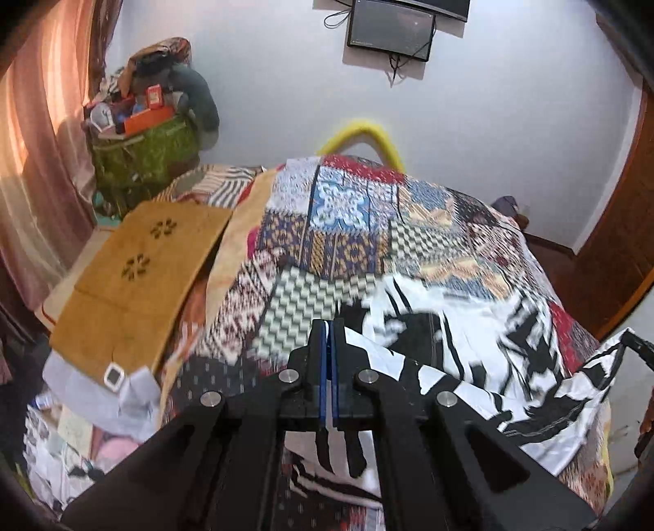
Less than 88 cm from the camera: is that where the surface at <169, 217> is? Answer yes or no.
Yes.

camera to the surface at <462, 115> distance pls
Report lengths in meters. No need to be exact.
Looks like 1.05 m.

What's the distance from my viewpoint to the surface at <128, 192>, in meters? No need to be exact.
1.06 m from the camera.

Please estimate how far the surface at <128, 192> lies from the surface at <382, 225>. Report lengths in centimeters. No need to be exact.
Just about 141 cm.

